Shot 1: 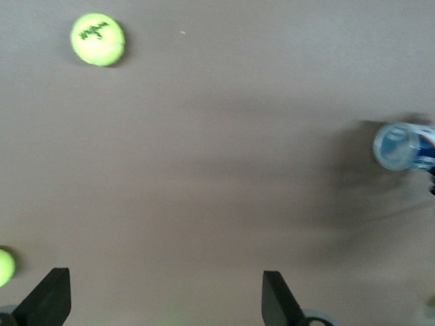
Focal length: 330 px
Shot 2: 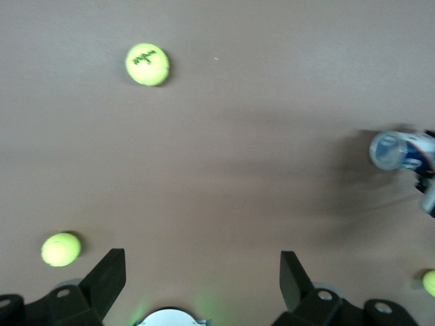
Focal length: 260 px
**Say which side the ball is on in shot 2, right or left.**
left

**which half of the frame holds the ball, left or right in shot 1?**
left

